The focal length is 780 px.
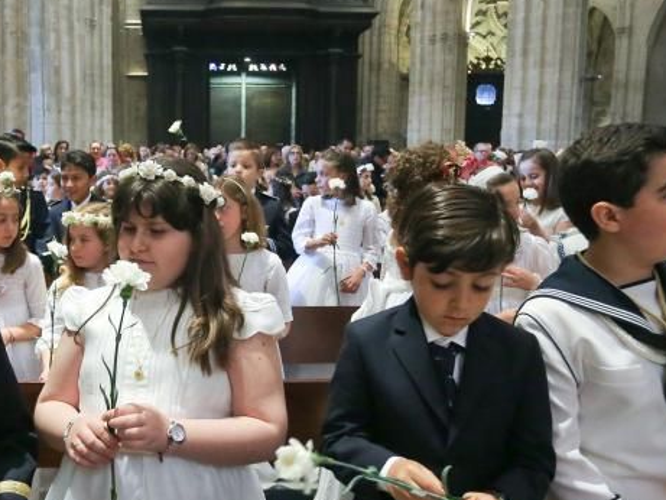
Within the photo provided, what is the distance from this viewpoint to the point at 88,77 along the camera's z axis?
66.0ft

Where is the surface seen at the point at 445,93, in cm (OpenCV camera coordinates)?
(303, -443, 2319)

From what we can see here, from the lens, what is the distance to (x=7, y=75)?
9.22 meters

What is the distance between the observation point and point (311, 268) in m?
5.73

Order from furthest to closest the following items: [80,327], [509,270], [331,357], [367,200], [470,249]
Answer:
1. [367,200]
2. [331,357]
3. [509,270]
4. [80,327]
5. [470,249]

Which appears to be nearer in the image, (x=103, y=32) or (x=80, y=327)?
(x=80, y=327)

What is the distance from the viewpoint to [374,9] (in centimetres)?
2569

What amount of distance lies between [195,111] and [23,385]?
22.9 metres

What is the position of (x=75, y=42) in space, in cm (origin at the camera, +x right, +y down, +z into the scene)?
(-583, -473, 1706)

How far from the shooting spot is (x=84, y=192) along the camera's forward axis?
507cm

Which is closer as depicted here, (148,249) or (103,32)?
(148,249)

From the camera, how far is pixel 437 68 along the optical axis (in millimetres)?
23121

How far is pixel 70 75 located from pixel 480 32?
56.9 feet

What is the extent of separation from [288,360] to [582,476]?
2793mm

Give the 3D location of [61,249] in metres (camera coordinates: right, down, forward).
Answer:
(-1.06, 0.00, 2.92)

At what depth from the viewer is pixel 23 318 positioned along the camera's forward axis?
3329 millimetres

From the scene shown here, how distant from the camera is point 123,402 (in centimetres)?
178

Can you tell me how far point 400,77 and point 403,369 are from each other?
29148 mm

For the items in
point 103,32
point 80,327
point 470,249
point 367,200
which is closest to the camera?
point 470,249

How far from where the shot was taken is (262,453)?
179 cm

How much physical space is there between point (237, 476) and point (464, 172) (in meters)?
5.45

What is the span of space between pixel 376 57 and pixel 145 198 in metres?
28.2
